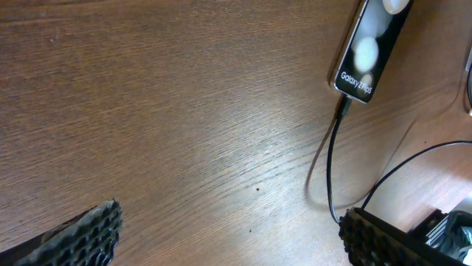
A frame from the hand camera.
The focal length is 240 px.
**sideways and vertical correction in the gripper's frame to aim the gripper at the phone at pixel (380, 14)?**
Go 14.4 centimetres to the right and 7.4 centimetres up.

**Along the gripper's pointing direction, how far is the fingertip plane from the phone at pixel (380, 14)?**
Approx. 19.3 centimetres.

